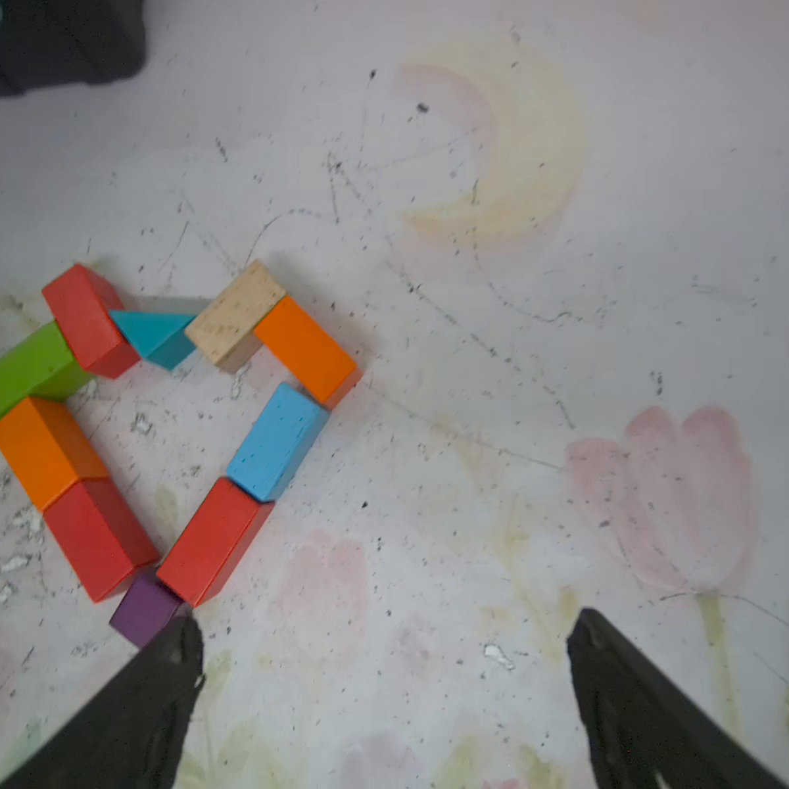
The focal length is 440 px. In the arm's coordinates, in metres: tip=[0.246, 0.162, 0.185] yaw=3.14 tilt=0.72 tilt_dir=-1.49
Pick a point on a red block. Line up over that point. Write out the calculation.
Red block: pixel (229, 519)
Going straight down, the gripper lands at: (402, 558)
Offset right in the picture: about -0.094 m
Offset up in the picture: about 0.021 m
Picture right, in the arm's axes = (cos(yaw), sin(yaw)) = (cos(3.14), sin(3.14)) = (-1.000, 0.002)
Picture up, in the arm's axes = (-sin(yaw), cos(yaw)) = (-0.002, -1.000)
Move = offset right * picture right + offset up * picture up = -0.094 * (-1.000, 0.002) + 0.021 * (-0.002, -1.000) = (0.094, -0.021) m
New position = tip + move = (0.246, 0.162) + (0.094, -0.021) = (0.340, 0.141) m
Length of the move = sqrt(0.094^2 + (-0.021)^2) = 0.096 m
Lined up before moving (within 0.02 m)? 0.096 >= 0.02, so no
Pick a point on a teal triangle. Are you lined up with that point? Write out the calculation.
Teal triangle: pixel (154, 330)
Going straight down, the gripper lands at: (402, 558)
Offset right in the picture: about -0.145 m
Offset up in the picture: about 0.122 m
Picture right, in the arm's axes = (cos(yaw), sin(yaw)) = (cos(3.14), sin(3.14)) = (-1.000, 0.002)
Picture up, in the arm's axes = (-sin(yaw), cos(yaw)) = (-0.002, -1.000)
Move = offset right * picture right + offset up * picture up = -0.145 * (-1.000, 0.002) + 0.122 * (-0.002, -1.000) = (0.145, -0.122) m
New position = tip + move = (0.246, 0.162) + (0.145, -0.122) = (0.391, 0.040) m
Length of the move = sqrt(0.145^2 + (-0.122)^2) = 0.189 m
Lined up (within 0.02 m)? 0.189 >= 0.02, so no
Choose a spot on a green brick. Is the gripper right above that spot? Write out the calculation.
Green brick: pixel (40, 371)
Going straight down, the gripper lands at: (402, 558)
Offset right in the picture: about -0.216 m
Offset up in the picture: about 0.100 m
Picture right, in the arm's axes = (cos(yaw), sin(yaw)) = (cos(3.14), sin(3.14)) = (-1.000, 0.002)
Picture up, in the arm's axes = (-sin(yaw), cos(yaw)) = (-0.002, -1.000)
Move = offset right * picture right + offset up * picture up = -0.216 * (-1.000, 0.002) + 0.100 * (-0.002, -1.000) = (0.216, -0.100) m
New position = tip + move = (0.246, 0.162) + (0.216, -0.100) = (0.462, 0.062) m
Length of the move = sqrt(0.216^2 + (-0.100)^2) = 0.238 m
Lined up (within 0.02 m)? 0.238 >= 0.02, so no
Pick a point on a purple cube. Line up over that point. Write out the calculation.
Purple cube: pixel (150, 603)
Going straight down, the gripper lands at: (402, 558)
Offset right in the picture: about -0.135 m
Offset up in the picture: about -0.021 m
Picture right, in the arm's axes = (cos(yaw), sin(yaw)) = (cos(3.14), sin(3.14)) = (-1.000, 0.002)
Picture up, in the arm's axes = (-sin(yaw), cos(yaw)) = (-0.002, -1.000)
Move = offset right * picture right + offset up * picture up = -0.135 * (-1.000, 0.002) + (-0.021) * (-0.002, -1.000) = (0.135, 0.021) m
New position = tip + move = (0.246, 0.162) + (0.135, 0.021) = (0.381, 0.183) m
Length of the move = sqrt(0.135^2 + 0.021^2) = 0.137 m
Lined up before moving (within 0.02 m)? 0.137 >= 0.02, so no
